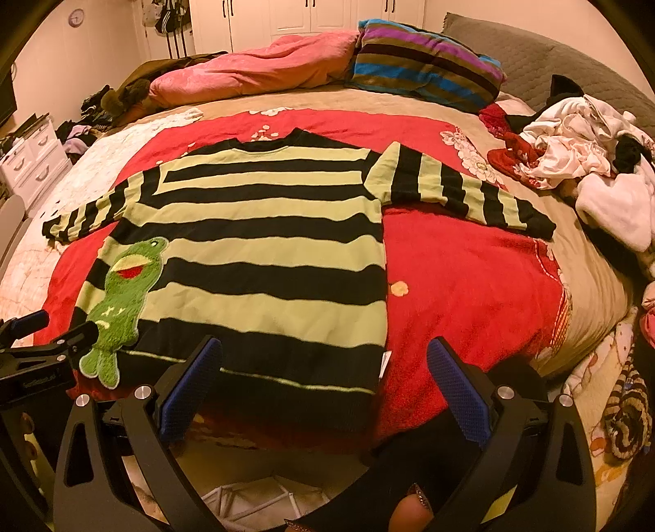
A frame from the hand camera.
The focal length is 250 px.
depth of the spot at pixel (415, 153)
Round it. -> About 40 cm.
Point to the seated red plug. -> No seated red plug visible.
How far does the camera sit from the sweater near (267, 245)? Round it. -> About 29 cm.
